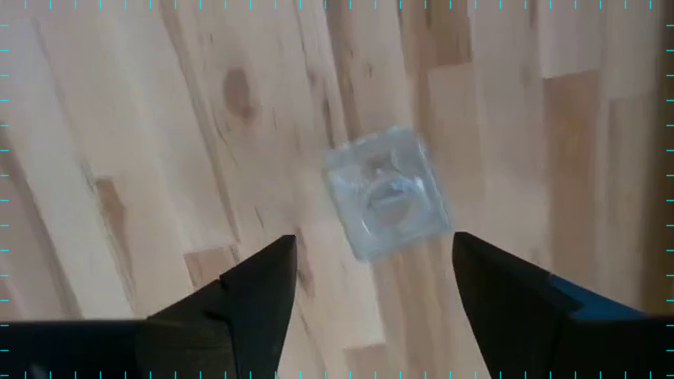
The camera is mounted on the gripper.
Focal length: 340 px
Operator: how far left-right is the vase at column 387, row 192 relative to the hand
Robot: Right 2.0 centimeters
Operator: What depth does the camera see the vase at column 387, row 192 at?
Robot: 23.8 centimeters
